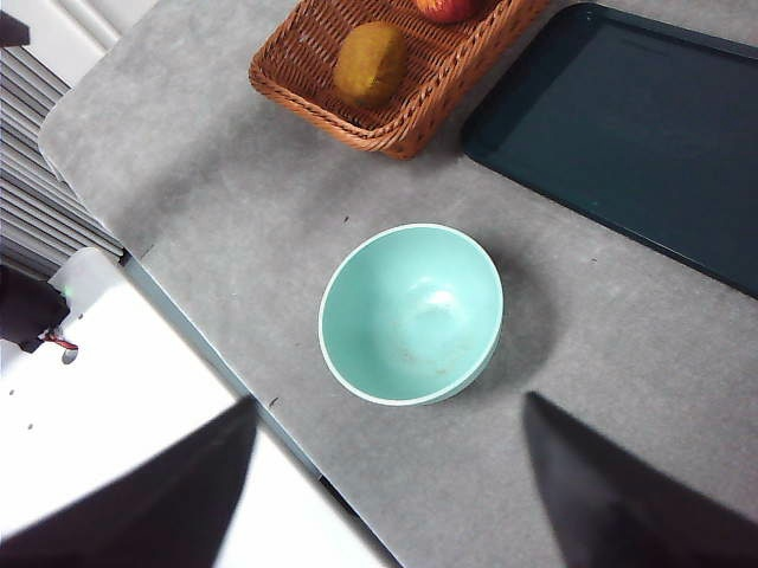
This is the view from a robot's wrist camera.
| remaining fingertip advance to the mint-green bowl seen at <411, 312> | 9.6 in. |
| the mint-green bowl seen at <411, 312> left-right offset from the gripper axis | 0.6 in right. |
| sensor-to-plate seen at <628, 130> distance | 15.0 in. |
| distance from fingertips to the yellowish fruit seen at <372, 62> | 14.8 in. |
| the plate seen at <628, 130> lateral position vs fingertips | 6.7 in right. |
| vertical error from the gripper axis to the plate seen at <628, 130>, wrist view | 1.4 in up. |
